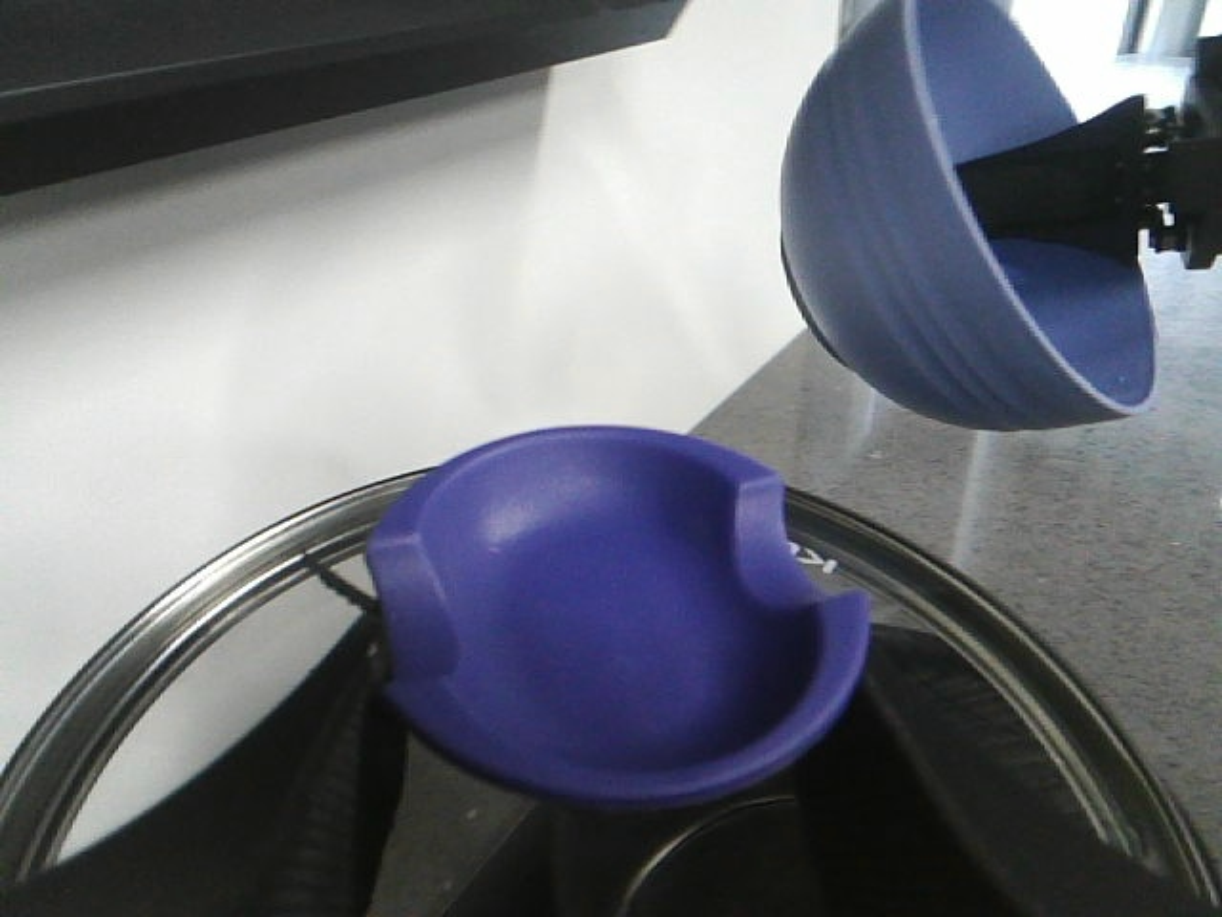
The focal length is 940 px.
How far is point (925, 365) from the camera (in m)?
0.262
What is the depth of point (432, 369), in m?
0.445
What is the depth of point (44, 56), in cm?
21.1
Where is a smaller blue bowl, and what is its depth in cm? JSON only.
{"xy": [617, 640], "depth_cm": 10.9}
